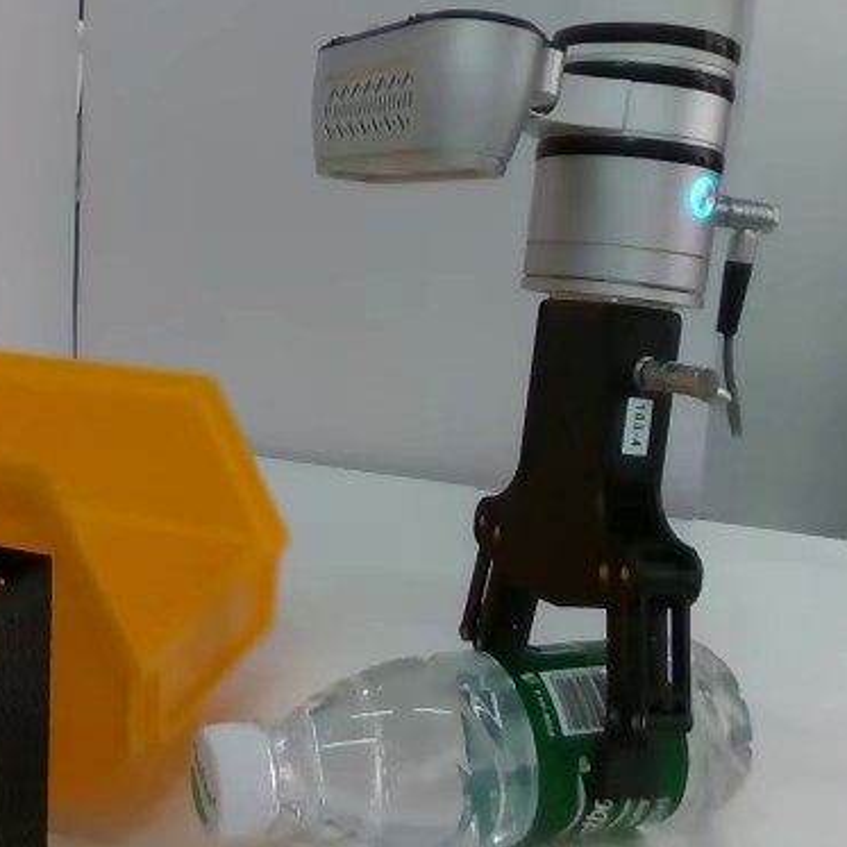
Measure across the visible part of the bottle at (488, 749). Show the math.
Real size ≈ 18.5 cm
Endpoints: (191, 777), (749, 726)
Size in pixels = sqrt((749 - 191)^2 + (777 - 726)^2) = 560 px
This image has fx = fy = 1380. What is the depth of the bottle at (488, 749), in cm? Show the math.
Distance = focal length * real size / size in pixels = 1380 * 18.5 / 560 = 45.6 cm
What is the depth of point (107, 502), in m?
0.556
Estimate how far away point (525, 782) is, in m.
0.421
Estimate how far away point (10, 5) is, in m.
0.799
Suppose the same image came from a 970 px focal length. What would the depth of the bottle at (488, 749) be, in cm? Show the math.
Distance = focal length * real size / size in pixels = 970 * 18.5 / 560 = 32.0 cm
